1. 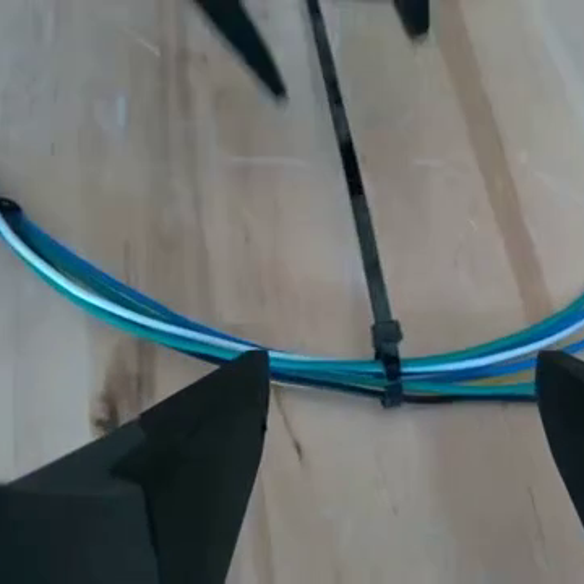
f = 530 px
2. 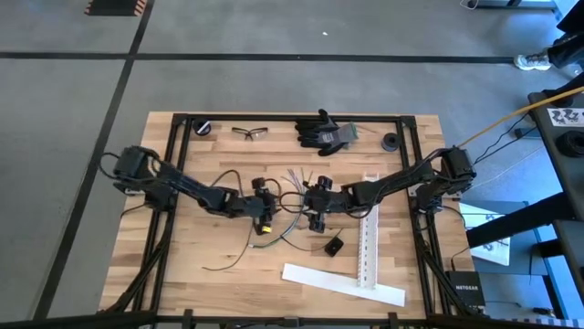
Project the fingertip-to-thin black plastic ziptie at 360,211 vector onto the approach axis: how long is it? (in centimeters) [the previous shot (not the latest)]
~7.7 centimetres
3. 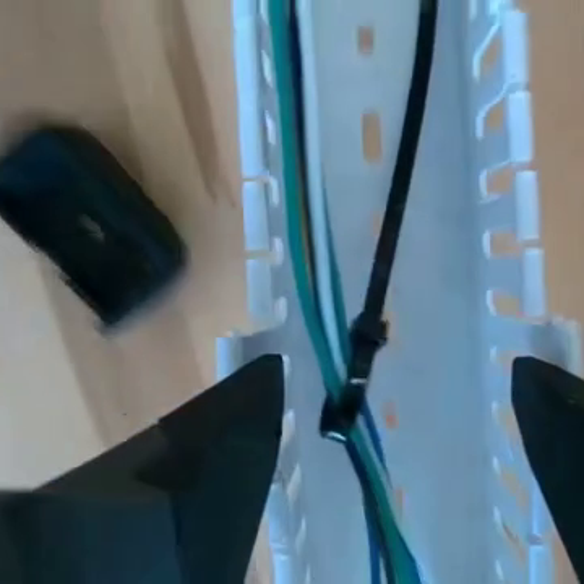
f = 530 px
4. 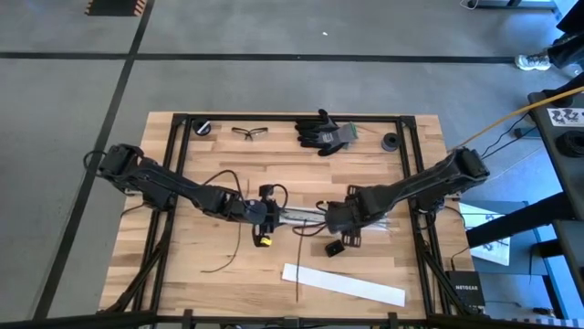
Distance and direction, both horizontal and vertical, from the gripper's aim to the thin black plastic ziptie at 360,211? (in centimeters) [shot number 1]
left: 1.0 centimetres / up: 1.9 centimetres
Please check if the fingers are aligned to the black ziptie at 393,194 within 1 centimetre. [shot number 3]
no
